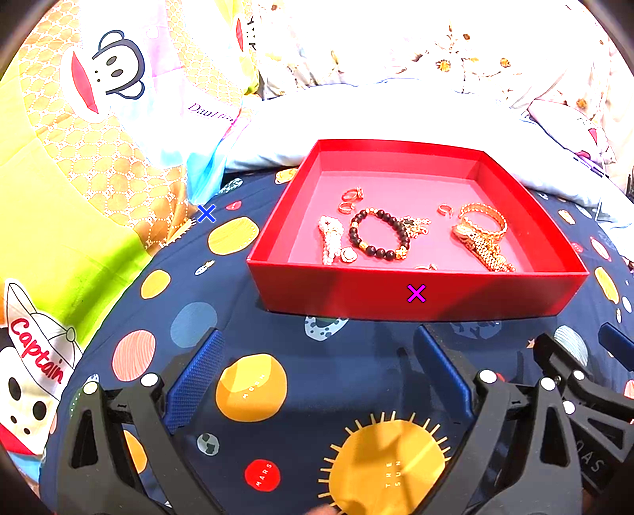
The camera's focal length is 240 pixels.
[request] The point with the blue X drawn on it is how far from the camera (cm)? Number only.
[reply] 28.6
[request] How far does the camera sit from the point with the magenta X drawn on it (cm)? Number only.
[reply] 12.8
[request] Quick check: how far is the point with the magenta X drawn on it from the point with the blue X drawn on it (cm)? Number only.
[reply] 26.4
